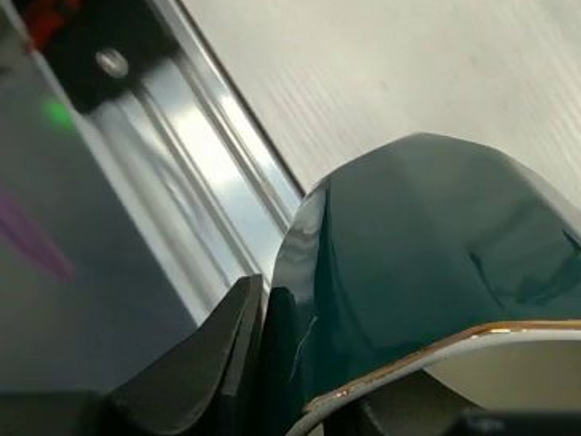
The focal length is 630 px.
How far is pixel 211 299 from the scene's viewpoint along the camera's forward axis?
353mm

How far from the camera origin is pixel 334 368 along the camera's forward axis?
0.083 meters

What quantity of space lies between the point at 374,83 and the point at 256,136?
0.069m

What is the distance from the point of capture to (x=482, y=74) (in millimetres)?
303

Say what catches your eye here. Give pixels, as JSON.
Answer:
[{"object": "teal cup", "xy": [441, 229]}]

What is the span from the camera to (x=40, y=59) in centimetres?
36.2

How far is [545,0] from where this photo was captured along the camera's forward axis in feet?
0.955

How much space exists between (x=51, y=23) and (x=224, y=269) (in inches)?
6.56

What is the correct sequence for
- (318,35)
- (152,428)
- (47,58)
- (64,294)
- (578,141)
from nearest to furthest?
1. (152,428)
2. (578,141)
3. (318,35)
4. (47,58)
5. (64,294)

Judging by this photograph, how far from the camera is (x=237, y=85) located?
1.110ft

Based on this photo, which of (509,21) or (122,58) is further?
(122,58)

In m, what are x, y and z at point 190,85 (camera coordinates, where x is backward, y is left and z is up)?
(-0.343, 0.055, 0.073)

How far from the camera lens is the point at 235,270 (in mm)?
347

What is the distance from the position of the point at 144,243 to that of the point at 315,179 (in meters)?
0.106

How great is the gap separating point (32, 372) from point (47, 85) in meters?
0.176

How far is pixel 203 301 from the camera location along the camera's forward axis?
35.4 centimetres

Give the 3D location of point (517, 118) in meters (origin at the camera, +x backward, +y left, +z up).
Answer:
(-0.301, -0.110, 0.048)

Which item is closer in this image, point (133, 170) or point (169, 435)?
point (169, 435)
